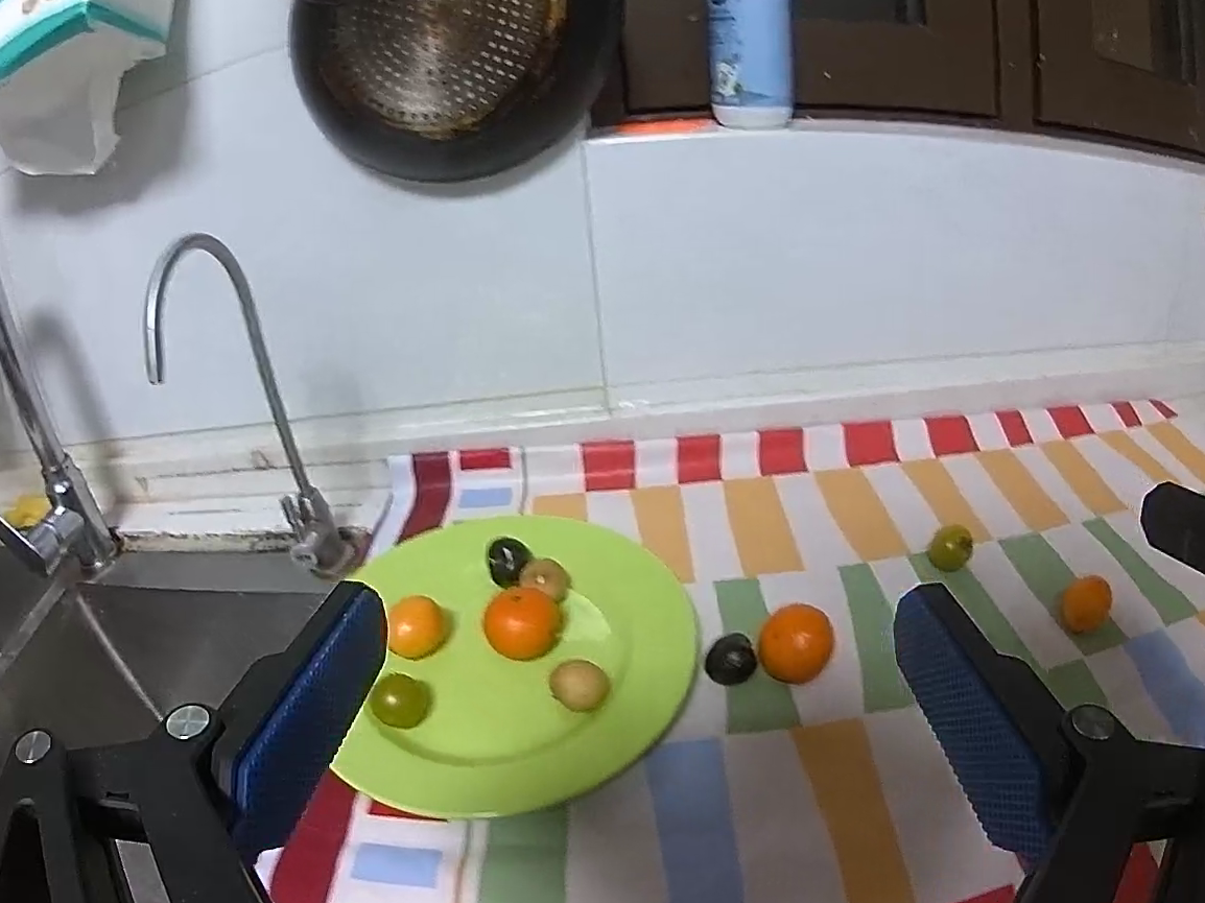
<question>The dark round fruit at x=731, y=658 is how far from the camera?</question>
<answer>I'd estimate 29.8 centimetres.</answer>
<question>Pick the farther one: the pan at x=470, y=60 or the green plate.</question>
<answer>The pan is further away.</answer>
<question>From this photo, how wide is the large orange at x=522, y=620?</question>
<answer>It measures about 4.0 centimetres.</answer>
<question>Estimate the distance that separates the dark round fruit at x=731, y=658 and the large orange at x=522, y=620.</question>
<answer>It's about 10.8 centimetres.</answer>
